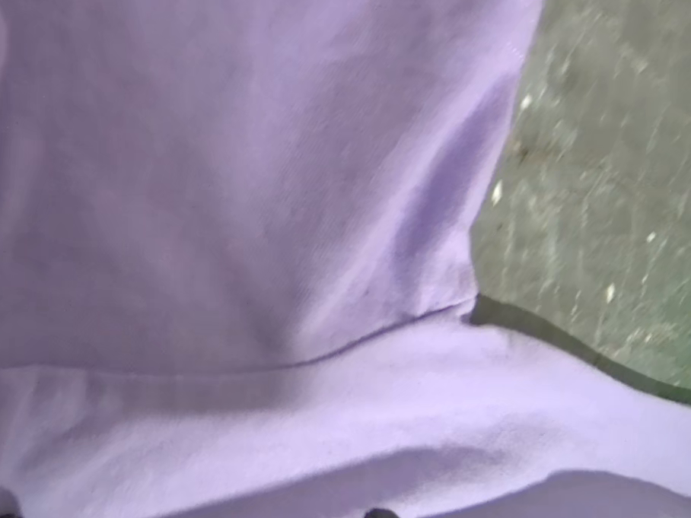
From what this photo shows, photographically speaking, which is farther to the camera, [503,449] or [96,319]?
[503,449]

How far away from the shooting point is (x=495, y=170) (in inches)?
6.19

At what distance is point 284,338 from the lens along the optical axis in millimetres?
114

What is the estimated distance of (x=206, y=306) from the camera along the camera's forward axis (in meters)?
0.10

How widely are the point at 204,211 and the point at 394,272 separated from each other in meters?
0.05

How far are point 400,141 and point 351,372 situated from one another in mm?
51

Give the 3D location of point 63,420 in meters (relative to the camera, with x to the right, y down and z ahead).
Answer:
(-0.052, 0.029, 0.086)

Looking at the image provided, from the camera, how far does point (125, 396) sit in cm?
9.3

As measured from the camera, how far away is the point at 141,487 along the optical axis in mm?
98

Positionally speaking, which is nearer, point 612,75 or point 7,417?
point 7,417

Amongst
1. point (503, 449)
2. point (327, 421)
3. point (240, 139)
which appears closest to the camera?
point (240, 139)

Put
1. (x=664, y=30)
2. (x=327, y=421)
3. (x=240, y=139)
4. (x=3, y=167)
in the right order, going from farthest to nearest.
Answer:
1. (x=664, y=30)
2. (x=327, y=421)
3. (x=240, y=139)
4. (x=3, y=167)

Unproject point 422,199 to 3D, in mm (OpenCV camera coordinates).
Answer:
(16, -13, 133)

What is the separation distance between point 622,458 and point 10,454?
0.736 feet

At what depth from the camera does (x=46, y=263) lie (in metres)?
0.08

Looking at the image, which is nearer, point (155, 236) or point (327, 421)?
point (155, 236)

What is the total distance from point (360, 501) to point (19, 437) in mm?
90

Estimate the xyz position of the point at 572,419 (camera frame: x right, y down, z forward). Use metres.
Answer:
(0.072, 0.051, 0.204)

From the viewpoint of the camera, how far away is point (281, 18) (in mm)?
101

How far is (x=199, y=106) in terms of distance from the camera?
0.09 meters

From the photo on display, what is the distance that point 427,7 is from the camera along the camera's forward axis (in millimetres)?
121

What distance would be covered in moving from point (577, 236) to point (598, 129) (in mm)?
31

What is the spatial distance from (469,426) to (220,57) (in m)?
0.12
